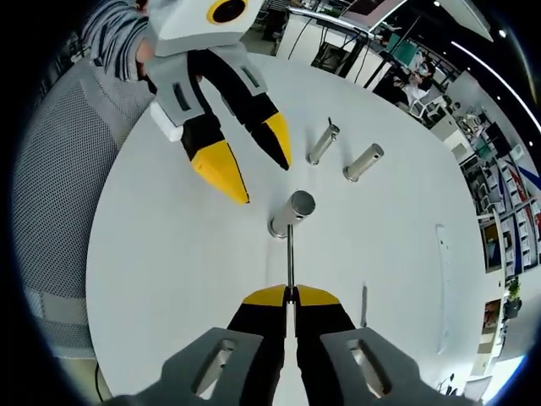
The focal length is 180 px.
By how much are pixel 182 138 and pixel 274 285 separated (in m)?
0.145

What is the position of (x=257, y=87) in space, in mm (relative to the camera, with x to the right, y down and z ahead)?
(-20, -97, 121)

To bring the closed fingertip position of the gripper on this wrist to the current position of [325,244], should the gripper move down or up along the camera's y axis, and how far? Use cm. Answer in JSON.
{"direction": "up", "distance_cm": 2.1}

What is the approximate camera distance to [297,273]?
0.555 feet

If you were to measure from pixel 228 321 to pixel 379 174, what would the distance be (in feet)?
0.966

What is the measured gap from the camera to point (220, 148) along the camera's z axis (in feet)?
0.339

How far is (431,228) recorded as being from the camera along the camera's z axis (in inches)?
10.44

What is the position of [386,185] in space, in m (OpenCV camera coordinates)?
(0.175, -0.036, 0.260)

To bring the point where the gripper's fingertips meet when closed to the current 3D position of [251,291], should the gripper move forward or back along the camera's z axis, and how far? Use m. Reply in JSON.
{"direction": "forward", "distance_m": 0.026}

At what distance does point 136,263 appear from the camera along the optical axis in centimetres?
12.6

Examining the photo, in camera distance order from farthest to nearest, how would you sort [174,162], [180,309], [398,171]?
[398,171], [174,162], [180,309]

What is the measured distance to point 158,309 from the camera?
0.118 m

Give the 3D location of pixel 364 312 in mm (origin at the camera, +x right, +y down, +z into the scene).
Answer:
(99, 125, 169)

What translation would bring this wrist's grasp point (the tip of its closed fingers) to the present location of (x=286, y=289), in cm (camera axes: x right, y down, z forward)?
(-0.1, -1.0, -2.1)

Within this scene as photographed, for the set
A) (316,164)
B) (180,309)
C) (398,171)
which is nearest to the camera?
(180,309)

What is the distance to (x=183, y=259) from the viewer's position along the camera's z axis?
145 millimetres

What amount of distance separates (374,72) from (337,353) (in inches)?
80.47

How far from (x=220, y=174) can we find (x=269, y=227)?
8.9cm

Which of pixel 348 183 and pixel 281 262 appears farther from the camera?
pixel 348 183

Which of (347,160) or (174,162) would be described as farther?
(347,160)

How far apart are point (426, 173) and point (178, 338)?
0.556m

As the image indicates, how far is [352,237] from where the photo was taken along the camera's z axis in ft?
0.666

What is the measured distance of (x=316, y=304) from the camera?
81 millimetres

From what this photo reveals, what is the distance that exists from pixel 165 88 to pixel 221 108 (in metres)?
0.167

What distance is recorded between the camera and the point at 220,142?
10.3cm

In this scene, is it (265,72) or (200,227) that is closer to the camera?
(200,227)

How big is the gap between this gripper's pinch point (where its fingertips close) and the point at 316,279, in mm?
58
